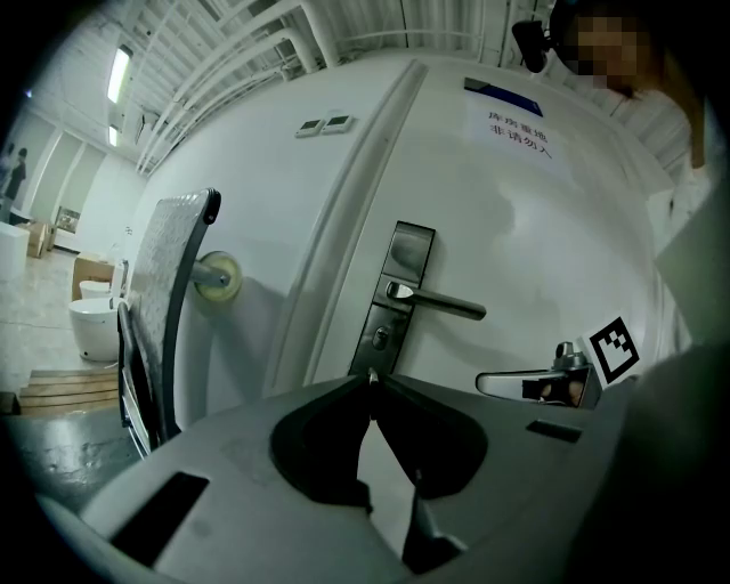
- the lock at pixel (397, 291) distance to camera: 22 centimeters
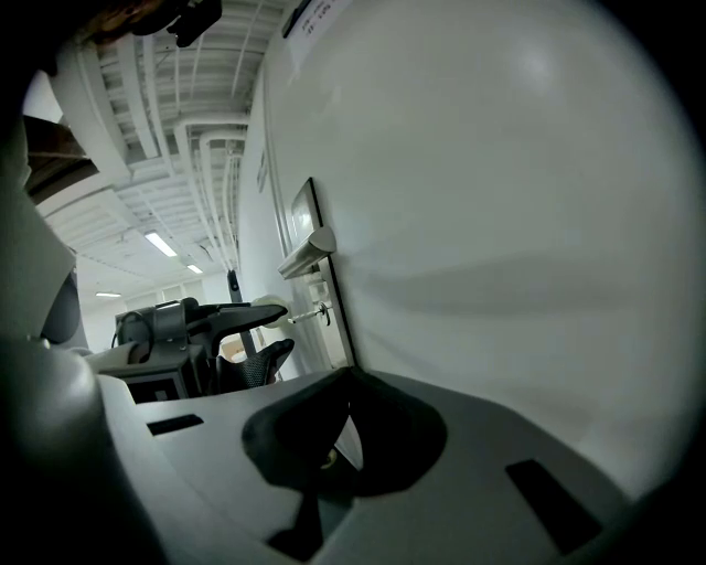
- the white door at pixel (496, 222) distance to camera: 8 centimeters
